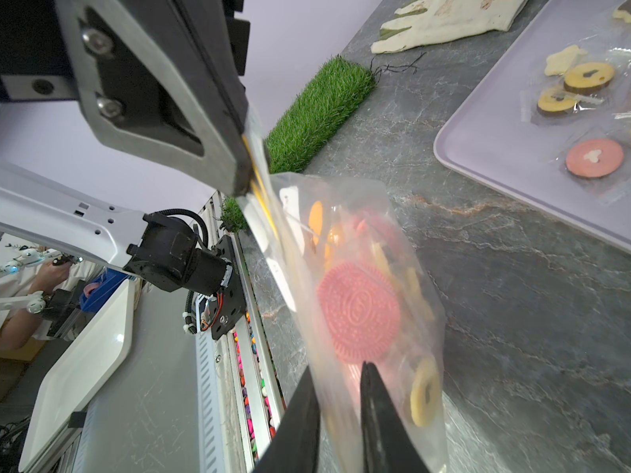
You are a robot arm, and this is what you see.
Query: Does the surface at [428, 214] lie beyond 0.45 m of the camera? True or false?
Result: false
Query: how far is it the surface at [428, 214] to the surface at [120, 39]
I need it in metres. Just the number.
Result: 0.257
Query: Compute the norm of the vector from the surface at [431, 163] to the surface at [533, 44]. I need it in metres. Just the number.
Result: 0.153
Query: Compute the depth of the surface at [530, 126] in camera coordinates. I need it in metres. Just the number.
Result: 0.226
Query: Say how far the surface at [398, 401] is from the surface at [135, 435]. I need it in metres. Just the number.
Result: 0.501
